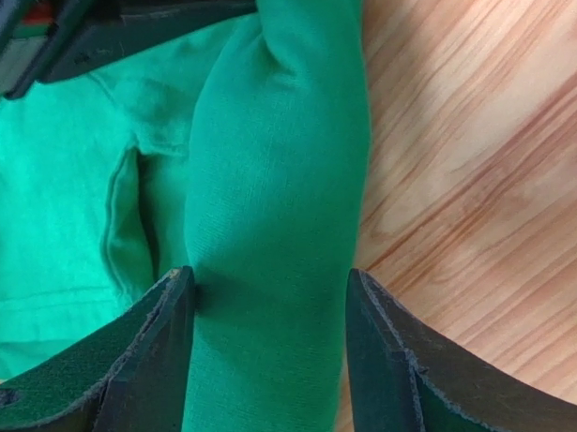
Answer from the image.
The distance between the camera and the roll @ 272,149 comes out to 15.4 centimetres.
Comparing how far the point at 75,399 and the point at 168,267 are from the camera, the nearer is the point at 75,399.
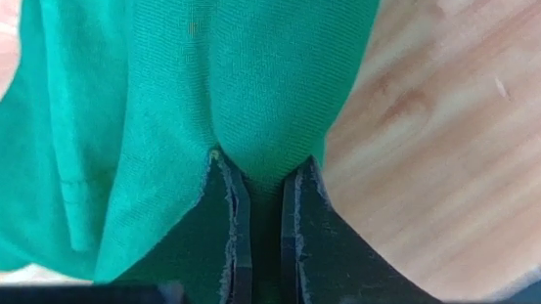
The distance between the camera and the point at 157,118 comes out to 14.0 centimetres.
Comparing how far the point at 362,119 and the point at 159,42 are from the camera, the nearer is the point at 159,42.
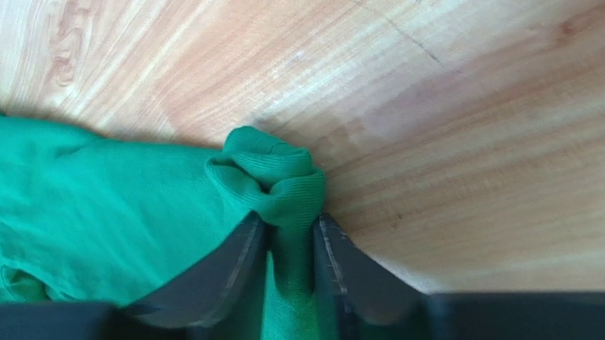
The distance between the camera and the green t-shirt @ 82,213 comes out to 25.2 centimetres.
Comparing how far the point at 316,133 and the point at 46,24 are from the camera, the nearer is the point at 316,133.
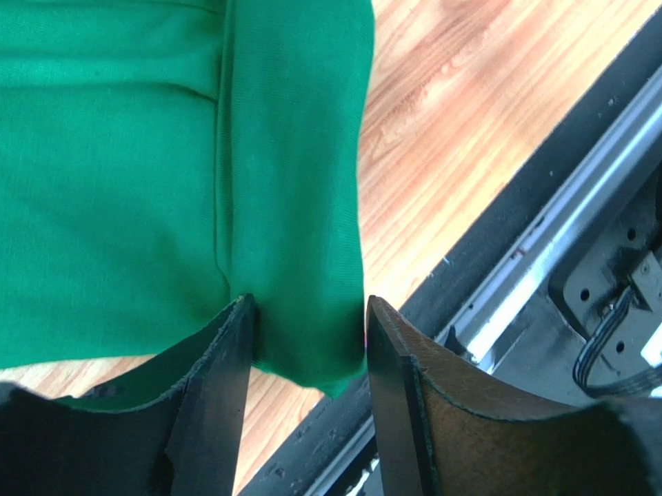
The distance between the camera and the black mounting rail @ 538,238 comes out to 22.6 centimetres.
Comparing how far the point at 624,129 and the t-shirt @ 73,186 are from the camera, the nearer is the t-shirt @ 73,186.
